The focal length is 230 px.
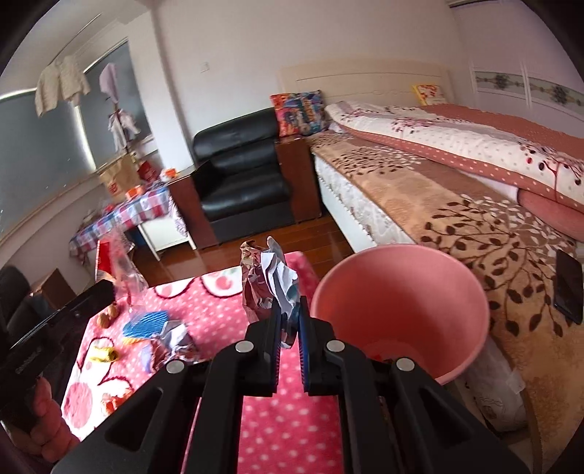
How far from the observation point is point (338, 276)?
309 mm

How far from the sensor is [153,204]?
4.324ft

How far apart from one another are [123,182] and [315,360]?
2.094m

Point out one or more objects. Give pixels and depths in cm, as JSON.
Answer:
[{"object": "crumpled paper wrapper", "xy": [270, 281], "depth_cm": 12.0}, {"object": "pink bin", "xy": [402, 310], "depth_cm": 36.3}]

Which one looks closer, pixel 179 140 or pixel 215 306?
pixel 215 306

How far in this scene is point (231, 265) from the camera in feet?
4.364

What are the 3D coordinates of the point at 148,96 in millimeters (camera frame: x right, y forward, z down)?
(-1257, 1351, -1338)

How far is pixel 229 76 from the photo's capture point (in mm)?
1460

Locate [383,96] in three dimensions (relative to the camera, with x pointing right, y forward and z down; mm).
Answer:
(823, 1544, -1339)

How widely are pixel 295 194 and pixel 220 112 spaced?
108.1cm

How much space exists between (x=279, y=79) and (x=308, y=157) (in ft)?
2.937

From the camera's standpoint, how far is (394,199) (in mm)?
504

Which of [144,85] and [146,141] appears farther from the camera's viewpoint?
[146,141]

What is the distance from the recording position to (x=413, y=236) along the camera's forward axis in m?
0.406

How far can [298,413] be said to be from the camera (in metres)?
0.184

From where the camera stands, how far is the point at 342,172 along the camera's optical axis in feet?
2.604

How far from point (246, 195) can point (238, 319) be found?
1.122 m

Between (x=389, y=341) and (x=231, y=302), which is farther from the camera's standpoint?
(x=389, y=341)
